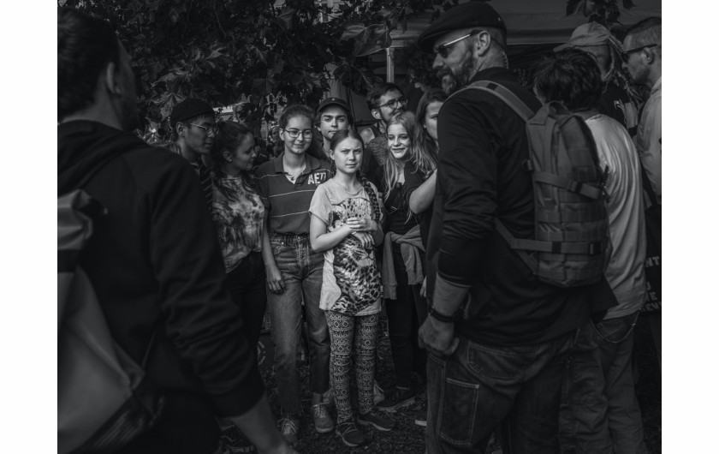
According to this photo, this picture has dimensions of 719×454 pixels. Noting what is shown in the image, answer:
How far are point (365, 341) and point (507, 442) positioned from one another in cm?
136

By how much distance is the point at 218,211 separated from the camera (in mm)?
3283

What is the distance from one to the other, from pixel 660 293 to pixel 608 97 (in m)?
1.13

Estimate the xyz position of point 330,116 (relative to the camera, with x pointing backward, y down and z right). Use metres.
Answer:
(-3.91, -0.71, -0.18)

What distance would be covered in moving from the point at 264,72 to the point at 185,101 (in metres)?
1.07

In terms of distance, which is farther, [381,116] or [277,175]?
[381,116]

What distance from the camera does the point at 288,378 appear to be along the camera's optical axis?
346 cm

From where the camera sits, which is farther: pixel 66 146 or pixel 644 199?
pixel 644 199

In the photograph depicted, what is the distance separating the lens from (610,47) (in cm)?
332

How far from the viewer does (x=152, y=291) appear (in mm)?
1284

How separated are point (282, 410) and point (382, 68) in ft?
11.7

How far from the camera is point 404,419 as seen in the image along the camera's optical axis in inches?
145

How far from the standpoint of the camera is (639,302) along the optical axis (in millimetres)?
2584

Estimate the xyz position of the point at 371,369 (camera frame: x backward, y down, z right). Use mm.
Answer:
(-3490, 812, 66)

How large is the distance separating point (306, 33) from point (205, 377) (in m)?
3.53

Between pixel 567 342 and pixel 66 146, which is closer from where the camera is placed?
pixel 66 146

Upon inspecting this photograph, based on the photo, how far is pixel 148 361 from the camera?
127 centimetres

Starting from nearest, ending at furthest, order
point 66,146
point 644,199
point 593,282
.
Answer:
point 66,146 < point 593,282 < point 644,199

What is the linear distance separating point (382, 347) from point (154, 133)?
2402 millimetres

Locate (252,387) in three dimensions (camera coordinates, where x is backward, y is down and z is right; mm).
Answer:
(-1339, 351, -233)

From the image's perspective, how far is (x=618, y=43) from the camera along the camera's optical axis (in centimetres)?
360

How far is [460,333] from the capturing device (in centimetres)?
199

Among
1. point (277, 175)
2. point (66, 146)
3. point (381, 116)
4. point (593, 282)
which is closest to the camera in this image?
point (66, 146)
